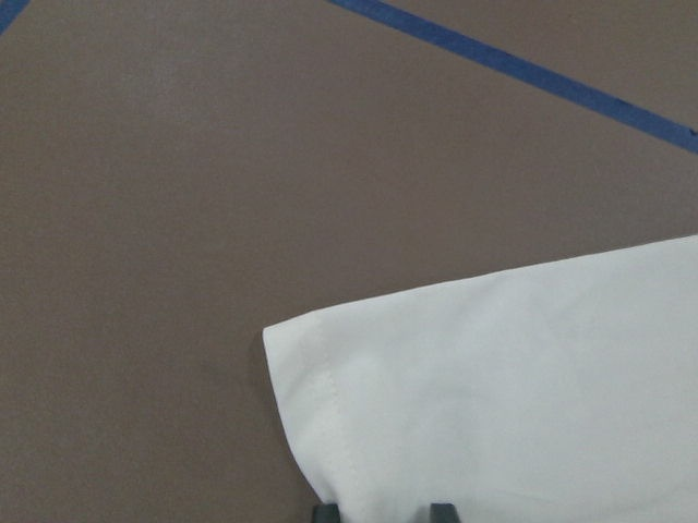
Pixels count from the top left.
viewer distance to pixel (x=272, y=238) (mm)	178
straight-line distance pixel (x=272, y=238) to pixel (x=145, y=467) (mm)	83
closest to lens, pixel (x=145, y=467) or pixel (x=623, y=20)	pixel (x=145, y=467)
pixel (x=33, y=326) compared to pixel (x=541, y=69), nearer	pixel (x=33, y=326)
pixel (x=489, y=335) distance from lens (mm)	169
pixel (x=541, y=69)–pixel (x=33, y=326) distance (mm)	208
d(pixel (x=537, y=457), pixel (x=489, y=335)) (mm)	40
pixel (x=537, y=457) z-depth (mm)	159
